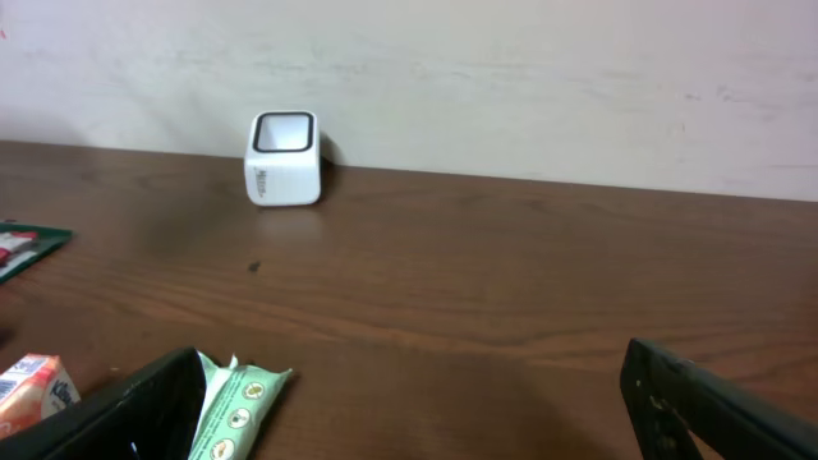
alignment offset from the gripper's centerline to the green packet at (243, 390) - Left by 10.0 cm, down by 12.5 cm
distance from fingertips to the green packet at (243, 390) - 19.8 cm
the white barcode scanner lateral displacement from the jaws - Left by 14.6 cm
